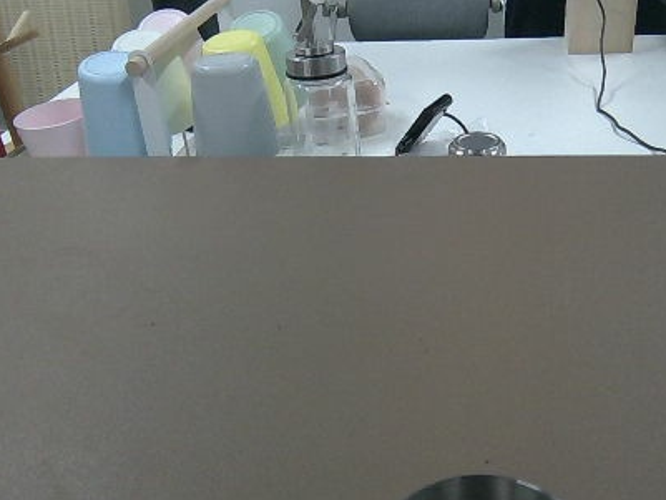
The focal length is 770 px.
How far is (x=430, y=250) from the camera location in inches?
18.89

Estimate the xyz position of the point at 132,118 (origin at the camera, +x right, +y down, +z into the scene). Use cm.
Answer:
(-16.8, -11.0, 67.4)

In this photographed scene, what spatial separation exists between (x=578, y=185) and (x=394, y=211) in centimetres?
13.3

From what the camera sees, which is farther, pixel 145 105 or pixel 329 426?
pixel 145 105

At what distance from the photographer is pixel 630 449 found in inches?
12.66

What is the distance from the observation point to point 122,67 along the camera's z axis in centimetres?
67.2

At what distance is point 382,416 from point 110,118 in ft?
1.40

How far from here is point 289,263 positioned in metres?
0.48

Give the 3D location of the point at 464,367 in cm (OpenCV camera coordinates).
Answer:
(6.5, 5.9, 38.0)

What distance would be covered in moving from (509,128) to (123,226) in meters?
0.51

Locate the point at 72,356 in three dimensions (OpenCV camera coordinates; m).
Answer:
(-0.138, 0.057, 0.424)

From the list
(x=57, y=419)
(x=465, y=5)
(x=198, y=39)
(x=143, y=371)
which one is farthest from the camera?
(x=465, y=5)

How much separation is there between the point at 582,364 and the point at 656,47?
0.89m

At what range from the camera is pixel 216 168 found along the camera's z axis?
61.8cm

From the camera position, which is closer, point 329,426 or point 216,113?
point 329,426

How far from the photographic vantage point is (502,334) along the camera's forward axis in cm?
40.0

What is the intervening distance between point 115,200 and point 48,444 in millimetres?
253

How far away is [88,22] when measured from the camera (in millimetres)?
2244

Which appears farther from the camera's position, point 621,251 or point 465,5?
point 465,5

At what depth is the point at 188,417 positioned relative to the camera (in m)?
0.37

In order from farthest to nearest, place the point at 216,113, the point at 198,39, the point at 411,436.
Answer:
the point at 198,39
the point at 216,113
the point at 411,436

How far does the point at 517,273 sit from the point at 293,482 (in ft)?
0.63

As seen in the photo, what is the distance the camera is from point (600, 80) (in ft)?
3.31
